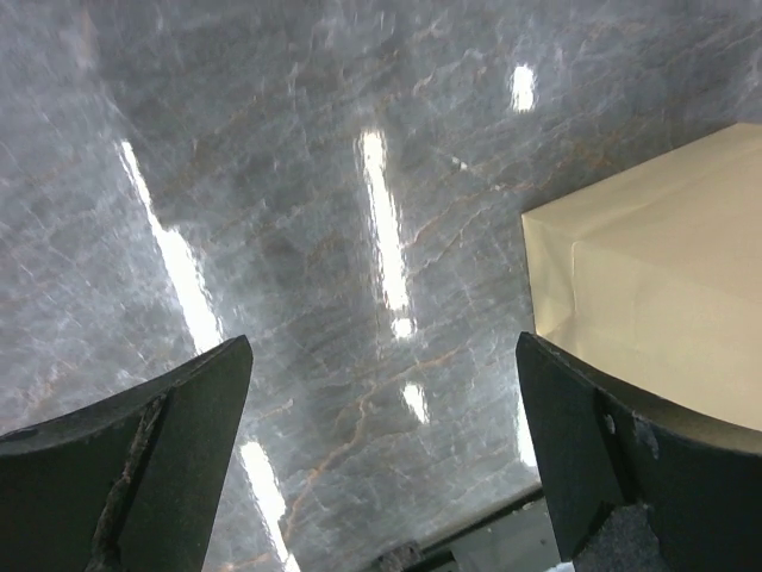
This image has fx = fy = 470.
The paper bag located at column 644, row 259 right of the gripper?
yes
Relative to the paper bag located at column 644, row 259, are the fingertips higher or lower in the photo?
lower
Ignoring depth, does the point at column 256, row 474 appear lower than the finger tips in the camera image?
yes
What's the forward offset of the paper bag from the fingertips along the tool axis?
81 mm
